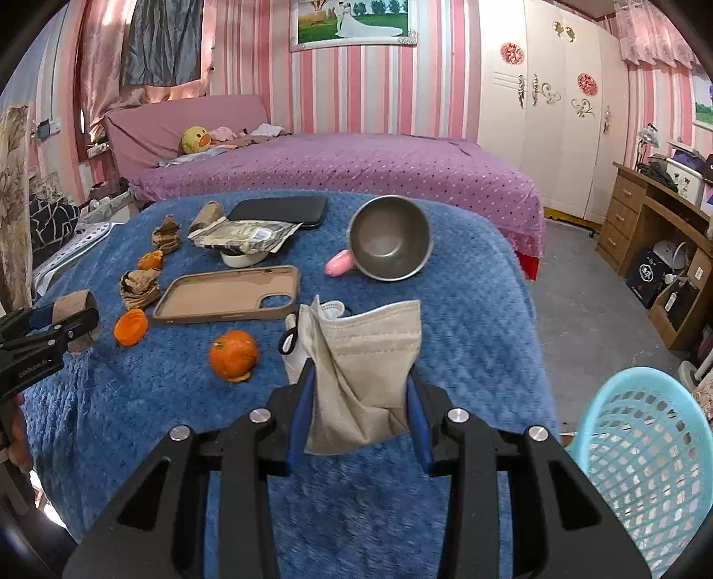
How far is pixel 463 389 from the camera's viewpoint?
16.5cm

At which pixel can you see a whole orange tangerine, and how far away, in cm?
(234,354), 16.9 cm

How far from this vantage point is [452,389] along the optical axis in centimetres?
16.6

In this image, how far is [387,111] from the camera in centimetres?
237.0

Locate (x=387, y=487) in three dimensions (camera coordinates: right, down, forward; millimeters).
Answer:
(16, 102, 117)

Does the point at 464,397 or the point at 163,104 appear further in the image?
the point at 163,104

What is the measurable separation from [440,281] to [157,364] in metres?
0.265

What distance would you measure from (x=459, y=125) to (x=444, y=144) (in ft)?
3.524

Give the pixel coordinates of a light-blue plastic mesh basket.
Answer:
(645,450)

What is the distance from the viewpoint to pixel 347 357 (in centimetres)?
11.5

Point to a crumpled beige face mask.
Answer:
(365, 356)

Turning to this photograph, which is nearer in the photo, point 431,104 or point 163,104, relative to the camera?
point 163,104

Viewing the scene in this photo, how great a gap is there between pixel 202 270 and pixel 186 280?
0.030 m

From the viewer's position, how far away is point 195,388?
0.541ft

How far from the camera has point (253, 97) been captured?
2.316 meters

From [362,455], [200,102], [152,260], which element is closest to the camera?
[362,455]

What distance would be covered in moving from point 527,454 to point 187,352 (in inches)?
9.08

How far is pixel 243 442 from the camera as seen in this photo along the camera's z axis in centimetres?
6.2

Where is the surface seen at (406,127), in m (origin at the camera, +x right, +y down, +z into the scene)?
(0.500, -1.705, 2.432)

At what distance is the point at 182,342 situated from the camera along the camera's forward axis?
0.199 metres
